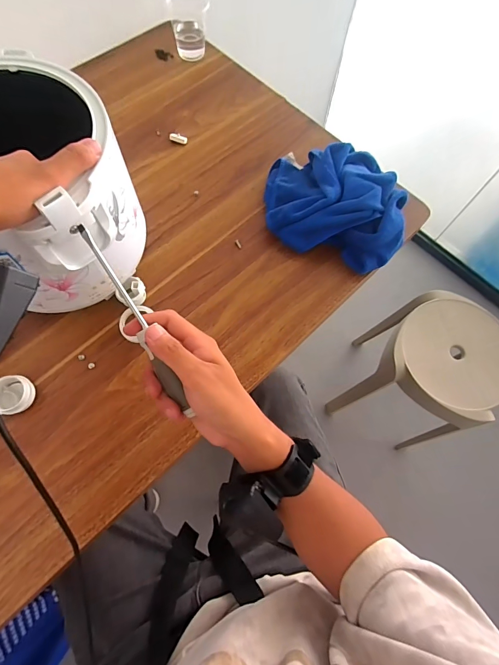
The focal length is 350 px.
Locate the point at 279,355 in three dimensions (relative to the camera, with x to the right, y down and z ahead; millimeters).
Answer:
(37, 29, 425)

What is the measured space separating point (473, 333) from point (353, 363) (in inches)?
20.18

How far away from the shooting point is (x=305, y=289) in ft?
1.509

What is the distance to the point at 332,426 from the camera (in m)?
1.223

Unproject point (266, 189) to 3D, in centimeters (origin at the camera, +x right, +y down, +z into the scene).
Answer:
(2.4, -20.7, 50.2)

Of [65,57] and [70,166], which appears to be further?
[65,57]

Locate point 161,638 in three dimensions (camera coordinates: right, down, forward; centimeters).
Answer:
(-10.7, 37.2, 42.0)

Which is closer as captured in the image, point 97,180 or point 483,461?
point 97,180

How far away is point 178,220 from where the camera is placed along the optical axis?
0.490 meters

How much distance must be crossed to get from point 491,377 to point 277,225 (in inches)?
23.07

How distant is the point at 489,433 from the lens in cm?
117.3

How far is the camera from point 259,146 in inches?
21.58

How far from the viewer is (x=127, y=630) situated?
17.79 inches

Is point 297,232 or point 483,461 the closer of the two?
point 297,232

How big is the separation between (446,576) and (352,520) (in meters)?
0.110

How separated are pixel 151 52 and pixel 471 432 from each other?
1.389 meters

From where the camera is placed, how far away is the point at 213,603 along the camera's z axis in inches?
16.82

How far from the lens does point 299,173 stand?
0.506 metres

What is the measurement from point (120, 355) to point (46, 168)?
0.695 feet

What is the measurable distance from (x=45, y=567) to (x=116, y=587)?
185mm

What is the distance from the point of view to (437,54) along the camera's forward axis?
1.233 meters

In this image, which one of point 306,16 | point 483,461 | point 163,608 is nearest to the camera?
point 163,608

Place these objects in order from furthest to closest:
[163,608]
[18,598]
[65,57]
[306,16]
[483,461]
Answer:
1. [483,461]
2. [306,16]
3. [65,57]
4. [163,608]
5. [18,598]
